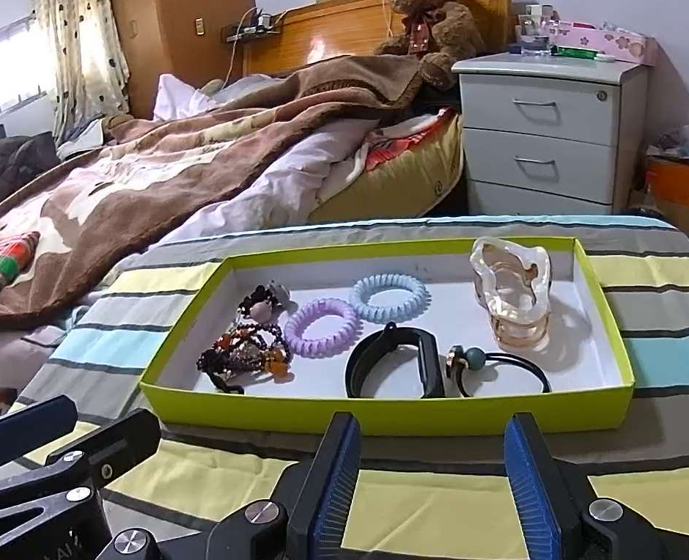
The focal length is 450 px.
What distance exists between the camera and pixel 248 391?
0.907 ft

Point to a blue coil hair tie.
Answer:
(391, 297)

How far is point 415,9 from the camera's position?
1.120m

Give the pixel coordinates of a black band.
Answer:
(393, 367)

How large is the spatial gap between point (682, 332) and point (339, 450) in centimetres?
26.1

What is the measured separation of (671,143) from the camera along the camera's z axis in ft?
3.245

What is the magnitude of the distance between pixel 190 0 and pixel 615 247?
7.582 feet

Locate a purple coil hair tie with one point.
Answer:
(323, 328)

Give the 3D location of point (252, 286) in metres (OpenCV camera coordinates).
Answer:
(-0.078, 0.005, 0.378)

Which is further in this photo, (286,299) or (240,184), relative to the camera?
(240,184)

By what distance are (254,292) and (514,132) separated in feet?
2.772

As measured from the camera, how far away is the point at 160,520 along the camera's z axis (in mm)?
207

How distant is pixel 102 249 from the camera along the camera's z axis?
0.670 meters

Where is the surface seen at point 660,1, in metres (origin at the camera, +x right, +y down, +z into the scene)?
(0.849, -0.842, 0.878)

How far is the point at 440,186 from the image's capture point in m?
1.082

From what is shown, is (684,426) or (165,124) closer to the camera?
(684,426)

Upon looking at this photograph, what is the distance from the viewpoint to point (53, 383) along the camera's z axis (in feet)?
1.084

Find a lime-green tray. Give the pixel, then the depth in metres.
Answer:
(389, 411), 0.212 metres

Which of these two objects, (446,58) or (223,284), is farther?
(446,58)

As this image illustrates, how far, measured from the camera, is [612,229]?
1.178ft

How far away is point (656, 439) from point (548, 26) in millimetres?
1249
